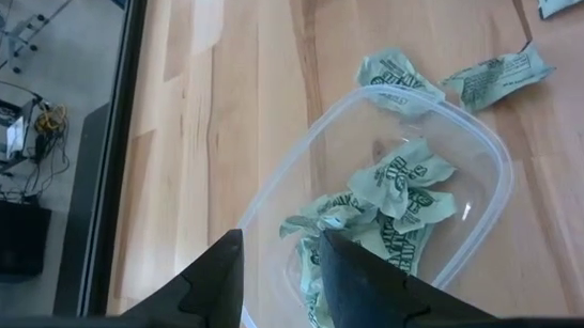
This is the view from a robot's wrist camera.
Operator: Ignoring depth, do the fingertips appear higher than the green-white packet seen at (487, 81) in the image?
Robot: No.
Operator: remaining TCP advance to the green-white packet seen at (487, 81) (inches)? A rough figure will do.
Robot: Approx. 3 in.
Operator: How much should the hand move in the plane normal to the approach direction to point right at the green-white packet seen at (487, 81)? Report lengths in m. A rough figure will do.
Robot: You'd move 0.11 m right and 0.05 m up.
